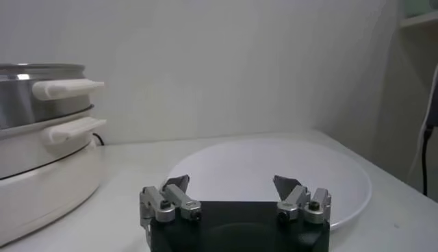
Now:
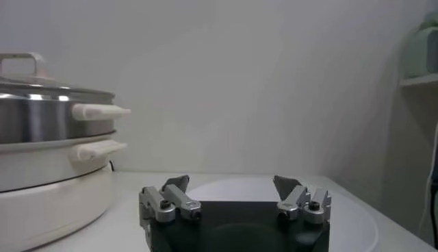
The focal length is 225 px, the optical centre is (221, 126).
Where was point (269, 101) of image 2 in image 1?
[258, 56]
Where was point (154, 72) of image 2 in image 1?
[129, 35]
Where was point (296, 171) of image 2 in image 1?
[288, 128]
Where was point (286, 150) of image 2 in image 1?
[278, 107]
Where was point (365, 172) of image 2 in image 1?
[358, 123]
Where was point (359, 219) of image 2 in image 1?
[352, 175]
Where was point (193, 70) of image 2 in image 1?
[172, 28]
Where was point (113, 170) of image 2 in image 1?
[101, 144]
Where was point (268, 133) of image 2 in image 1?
[259, 92]
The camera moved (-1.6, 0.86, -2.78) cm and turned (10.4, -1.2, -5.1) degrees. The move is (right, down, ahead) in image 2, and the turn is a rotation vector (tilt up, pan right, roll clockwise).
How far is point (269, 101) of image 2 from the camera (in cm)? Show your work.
Same point in image 1: (258, 56)
Lens distortion: small
Corrected for the turn = (258, 56) rotated by (-10.4, 1.2, 5.1) degrees = (266, 102)
Parallax in x = 266 - 269 = -3 px, too small to triangulate
Depth by eye: about 66.5 cm
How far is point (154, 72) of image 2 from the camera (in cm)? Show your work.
Same point in image 1: (129, 35)
Lens distortion: small
Corrected for the turn = (129, 35) rotated by (-10.4, 1.2, 5.1) degrees = (146, 73)
Parallax in x = 146 - 154 = -8 px, too small to triangulate
Depth by eye: about 66.8 cm
